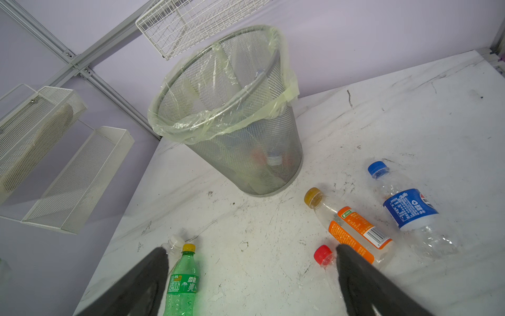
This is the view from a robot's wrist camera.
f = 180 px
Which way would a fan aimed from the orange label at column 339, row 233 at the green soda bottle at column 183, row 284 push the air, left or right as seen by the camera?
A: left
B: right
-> A
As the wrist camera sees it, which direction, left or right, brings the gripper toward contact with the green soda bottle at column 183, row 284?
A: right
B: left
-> B
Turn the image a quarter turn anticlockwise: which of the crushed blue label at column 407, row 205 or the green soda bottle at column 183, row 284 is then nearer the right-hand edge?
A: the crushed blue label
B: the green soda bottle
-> B
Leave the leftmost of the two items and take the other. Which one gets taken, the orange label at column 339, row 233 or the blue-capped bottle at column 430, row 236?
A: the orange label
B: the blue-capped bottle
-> B
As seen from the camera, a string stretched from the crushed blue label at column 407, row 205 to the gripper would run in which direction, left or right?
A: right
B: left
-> B
